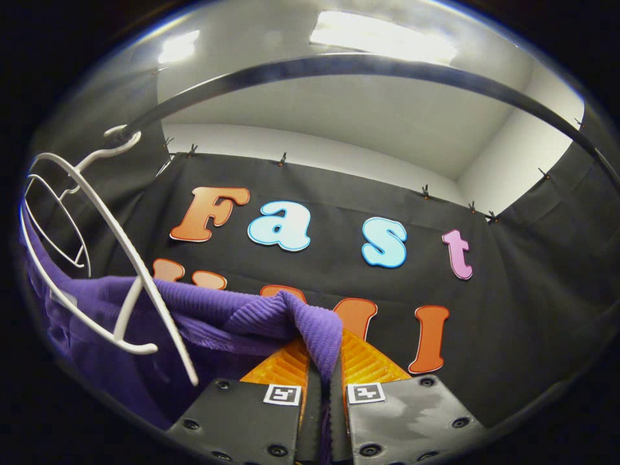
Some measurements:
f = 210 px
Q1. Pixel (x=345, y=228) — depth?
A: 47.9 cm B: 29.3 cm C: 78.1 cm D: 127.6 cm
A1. C

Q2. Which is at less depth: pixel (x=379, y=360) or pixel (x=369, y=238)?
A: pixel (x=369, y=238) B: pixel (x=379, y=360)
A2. B

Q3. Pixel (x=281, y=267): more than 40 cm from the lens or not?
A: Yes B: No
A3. A

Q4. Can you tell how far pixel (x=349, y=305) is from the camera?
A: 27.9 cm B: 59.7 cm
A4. B

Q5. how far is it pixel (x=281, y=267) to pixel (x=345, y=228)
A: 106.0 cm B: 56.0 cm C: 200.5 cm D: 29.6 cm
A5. D

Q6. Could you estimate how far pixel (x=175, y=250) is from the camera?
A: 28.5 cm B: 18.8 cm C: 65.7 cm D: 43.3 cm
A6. C

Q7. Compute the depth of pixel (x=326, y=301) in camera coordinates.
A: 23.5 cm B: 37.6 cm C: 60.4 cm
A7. C

